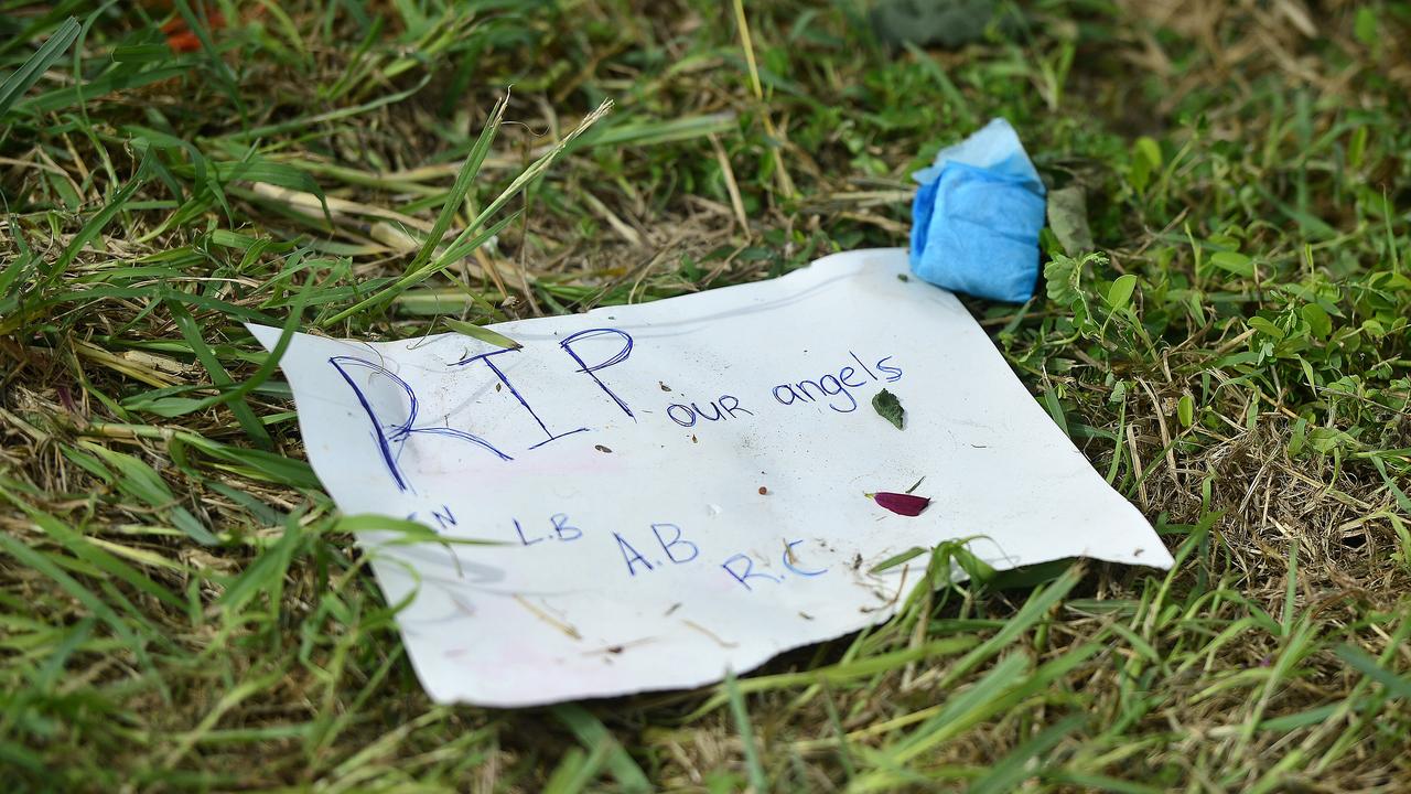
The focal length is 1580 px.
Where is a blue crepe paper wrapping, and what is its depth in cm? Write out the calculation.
Pixel: (979, 217)
Opposite edges: (976, 294), (986, 125)
Apparent size = √((986 − 976)² + (294 − 125)²) = 169 px
Real size ≈ 7.3 cm
Distance from the camera = focal length × real size ÷ apparent size = 1580 × 7.3 ÷ 169 = 68.2 cm
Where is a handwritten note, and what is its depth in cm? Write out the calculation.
Pixel: (689, 476)
Opposite edges: (343, 505), (1069, 448)
Apparent size = √((1069 − 343)² + (505 − 448)²) = 728 px
Real size ≈ 27.0 cm
Distance from the camera = focal length × real size ÷ apparent size = 1580 × 27.0 ÷ 728 = 58.6 cm
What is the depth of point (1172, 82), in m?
0.847
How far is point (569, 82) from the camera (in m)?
0.777
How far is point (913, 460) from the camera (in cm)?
60.6
